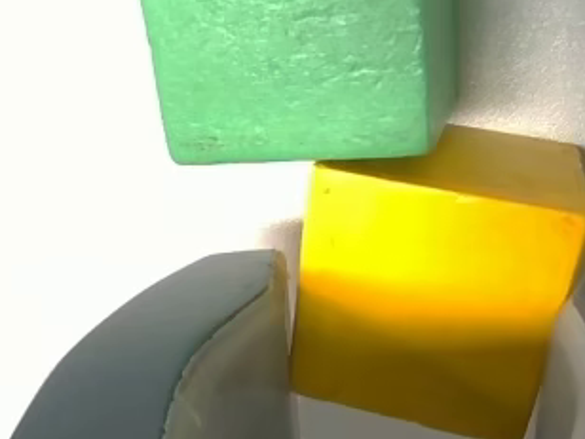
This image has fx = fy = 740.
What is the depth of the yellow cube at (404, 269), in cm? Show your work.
Actual span: about 3.8 cm
Edge pixels: (303, 251), (564, 299)
Apparent span = sqrt((564 - 303)^2 + (299 - 251)^2) = 265 px
Distance = focal length * actual span / apparent span = 740 * 3.8 / 265 = 10.6 cm
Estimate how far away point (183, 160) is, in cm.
11.4
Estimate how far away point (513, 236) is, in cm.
9.9
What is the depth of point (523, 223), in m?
0.098
